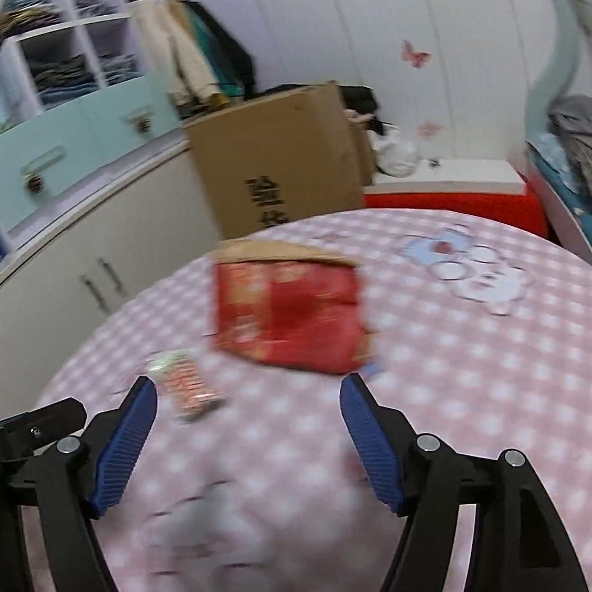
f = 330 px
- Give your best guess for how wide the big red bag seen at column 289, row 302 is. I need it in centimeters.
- 10.2 cm
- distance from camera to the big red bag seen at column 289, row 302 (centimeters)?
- 21.3 cm
